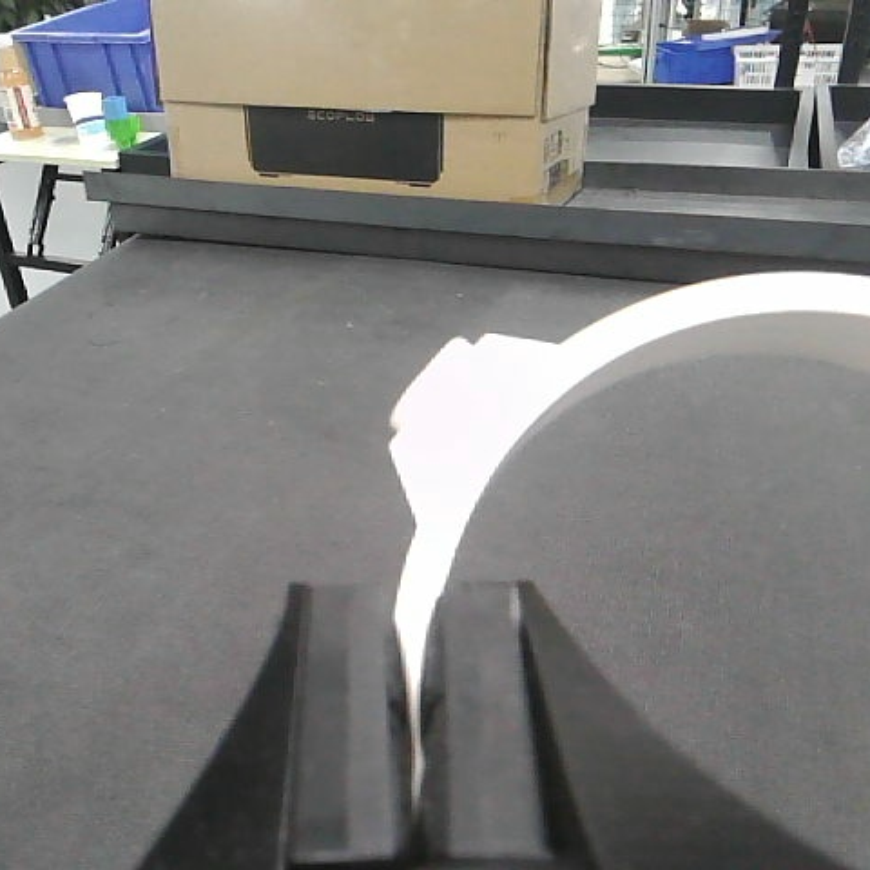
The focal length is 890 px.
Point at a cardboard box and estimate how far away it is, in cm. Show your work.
Pixel: (377, 82)
Edge pixels: (160, 59), (595, 59)
Apparent size = 595 - 160 = 435 px
Real size ~ 50.4 cm
Depth = focal length * real size / apparent size = 890 * 50.4 / 435 = 103.1 cm
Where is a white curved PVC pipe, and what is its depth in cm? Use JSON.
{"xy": [738, 314], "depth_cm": 11.9}
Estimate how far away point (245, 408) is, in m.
0.78
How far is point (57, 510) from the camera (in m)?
0.67
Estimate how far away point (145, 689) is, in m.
0.52
